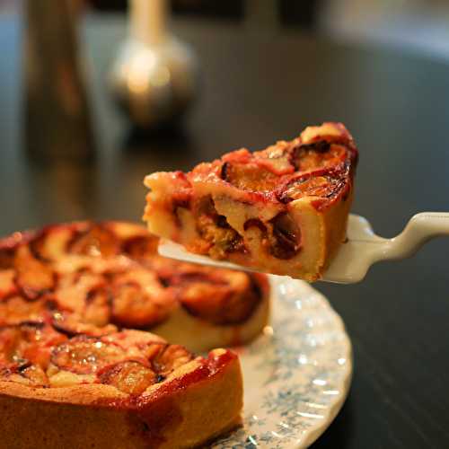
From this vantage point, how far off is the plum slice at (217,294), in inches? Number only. 23.1
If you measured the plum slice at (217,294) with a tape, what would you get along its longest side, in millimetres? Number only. 42
